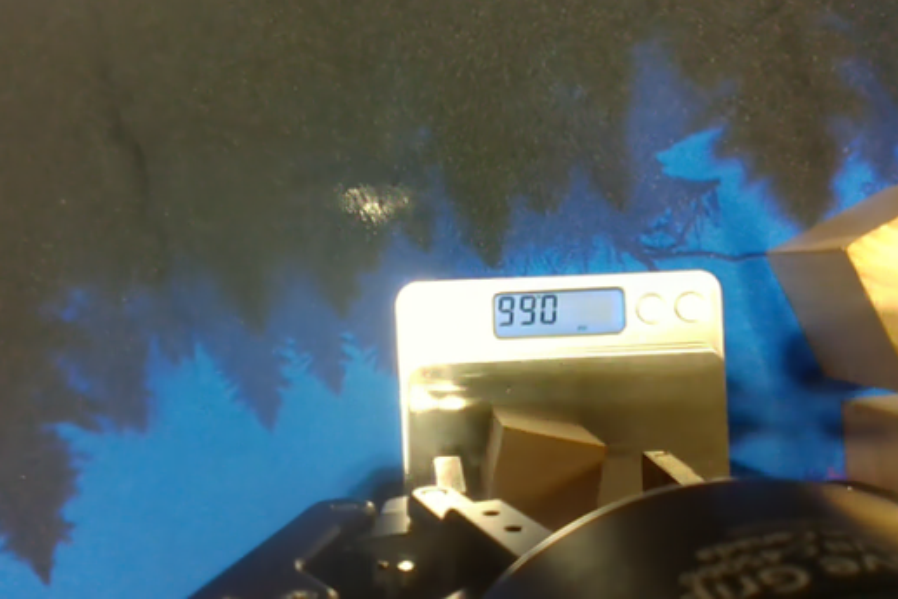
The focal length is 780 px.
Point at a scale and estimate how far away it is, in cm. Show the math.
Pixel: (589, 349)
Edges: (402, 397), (725, 384)
Apparent size = √((725 − 402)² + (397 − 384)²) = 323 px
Real size ≈ 10.4 cm
Distance from the camera = focal length × real size / apparent size = 780 × 10.4 / 323 = 25.1 cm
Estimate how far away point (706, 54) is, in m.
0.265
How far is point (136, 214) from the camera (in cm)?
26.2
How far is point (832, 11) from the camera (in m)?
0.266
